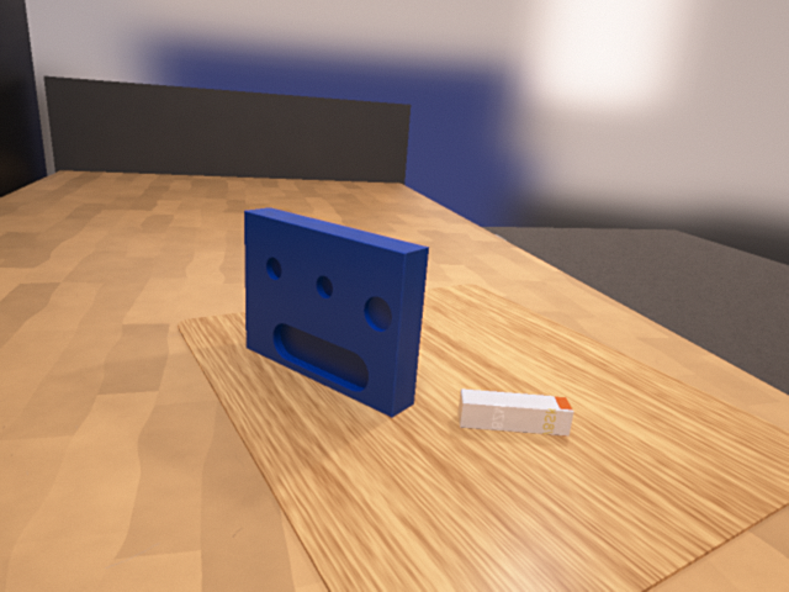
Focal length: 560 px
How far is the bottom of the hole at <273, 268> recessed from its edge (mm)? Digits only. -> 6
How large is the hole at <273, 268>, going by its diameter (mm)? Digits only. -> 18
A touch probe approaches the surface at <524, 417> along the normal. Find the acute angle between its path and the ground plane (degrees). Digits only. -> 0
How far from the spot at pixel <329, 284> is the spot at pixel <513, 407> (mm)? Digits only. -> 158
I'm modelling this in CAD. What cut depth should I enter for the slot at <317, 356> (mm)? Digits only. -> 8
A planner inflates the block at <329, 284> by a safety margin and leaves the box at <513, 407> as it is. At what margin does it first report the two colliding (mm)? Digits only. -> 33
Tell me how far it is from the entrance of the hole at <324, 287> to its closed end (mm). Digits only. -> 6
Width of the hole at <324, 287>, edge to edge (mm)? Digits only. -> 17
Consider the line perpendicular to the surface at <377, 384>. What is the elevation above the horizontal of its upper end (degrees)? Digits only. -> 0
